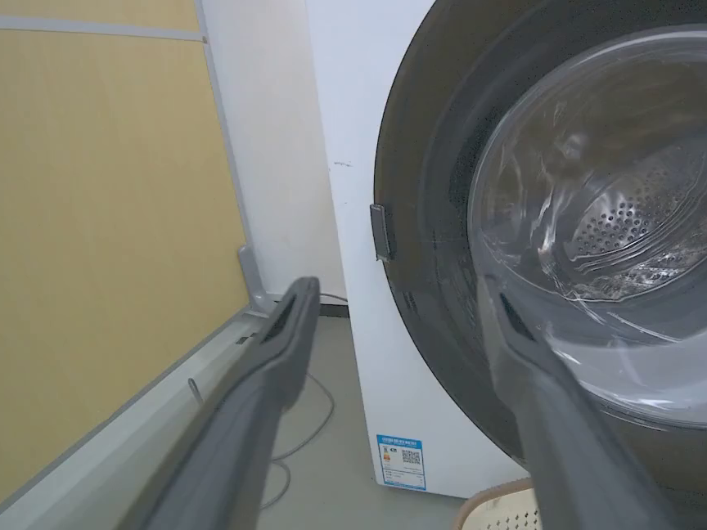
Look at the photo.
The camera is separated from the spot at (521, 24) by 30 centimeters.
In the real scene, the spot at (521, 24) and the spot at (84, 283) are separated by 81 centimeters, point to point.
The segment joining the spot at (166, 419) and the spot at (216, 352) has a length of 21 centimeters.
